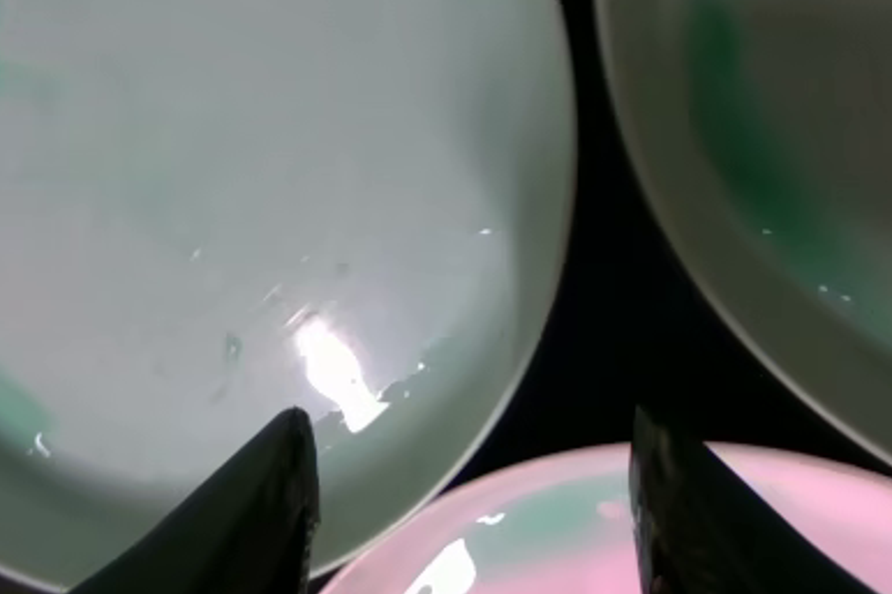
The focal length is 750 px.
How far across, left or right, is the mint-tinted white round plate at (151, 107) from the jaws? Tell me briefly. About 6.6 centimetres left, I think.
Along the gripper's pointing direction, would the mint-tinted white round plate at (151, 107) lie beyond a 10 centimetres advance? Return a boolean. False
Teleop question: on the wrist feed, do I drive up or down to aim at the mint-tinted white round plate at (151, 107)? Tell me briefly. Up, in its own frame.
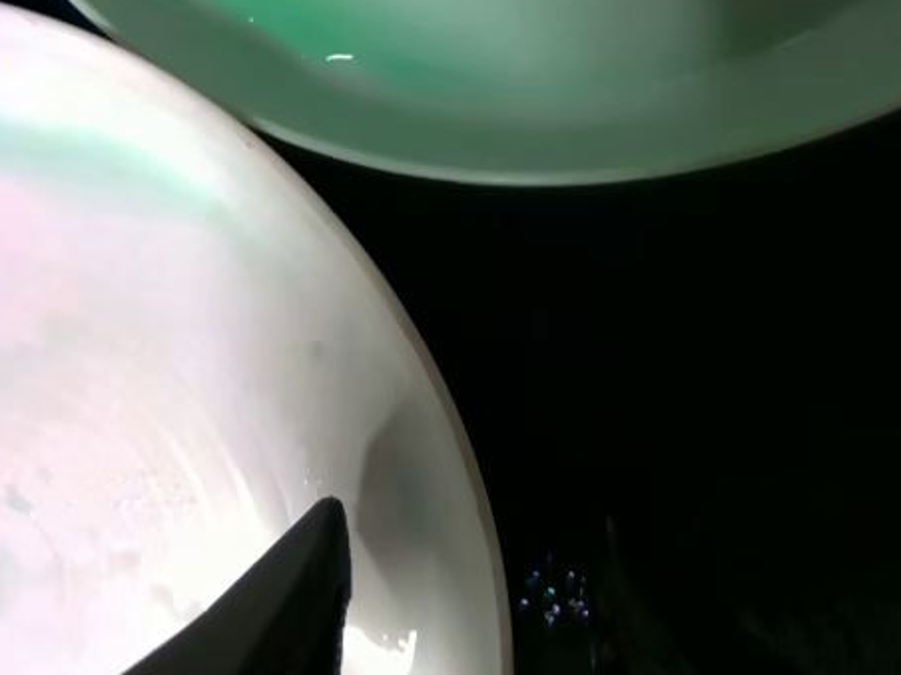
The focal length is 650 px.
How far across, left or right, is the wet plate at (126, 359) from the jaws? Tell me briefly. About 5.7 centimetres left, I think.
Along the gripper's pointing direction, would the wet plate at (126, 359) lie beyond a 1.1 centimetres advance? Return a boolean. True
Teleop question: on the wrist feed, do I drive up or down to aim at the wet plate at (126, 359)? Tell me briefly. Up, in its own frame.
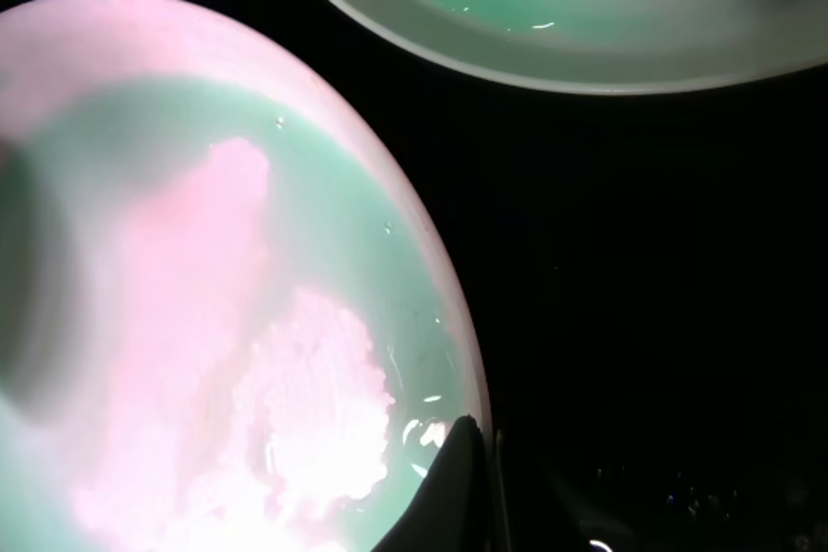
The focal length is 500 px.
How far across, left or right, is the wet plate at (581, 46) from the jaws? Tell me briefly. About 2.1 centimetres right, I think.
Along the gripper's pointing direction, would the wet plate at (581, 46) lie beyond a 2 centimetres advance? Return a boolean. True
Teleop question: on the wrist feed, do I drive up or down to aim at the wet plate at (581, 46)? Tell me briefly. Up, in its own frame.
